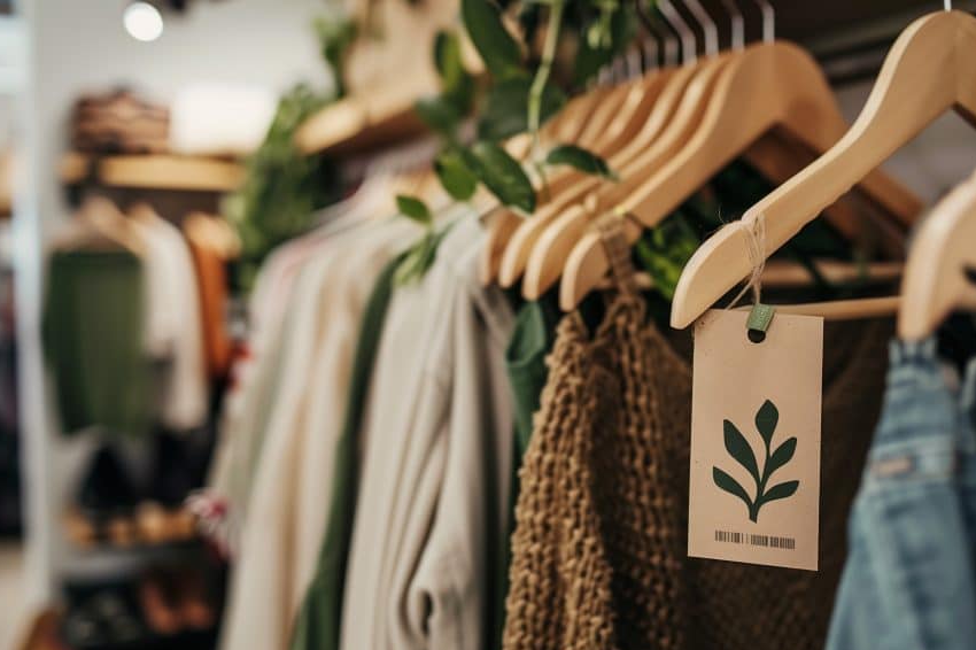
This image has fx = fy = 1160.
**Question:** How far from the camera would you say the knitted brown sweater at 643,504 is?
**Answer:** around 0.513 metres

**Question:** How far from the camera would you say the brown paper hang tag at 757,440 is?
**Answer:** around 0.426 metres

**Question:** How far from the camera would you say the surface at 968,264 is?
**Answer:** around 0.344 metres

**Question:** How far from the camera would you say the surface at 729,415 is?
**Answer:** around 0.427 metres

**Question:** How far from the camera would you say the surface at 467,306 is?
**Answer:** around 0.555 metres

**Question:** How far from the camera would you say the surface at 486,288 is?
**Answer:** around 0.562 metres

**Question:** Can you estimate how far the brown paper hang tag at 757,440 is from the knitted brown sweater at 643,504?
**Answer:** around 0.101 metres

**Question:** Using depth, how far is the surface at 486,288 from the surface at 729,415?
**Answer:** around 0.175 metres

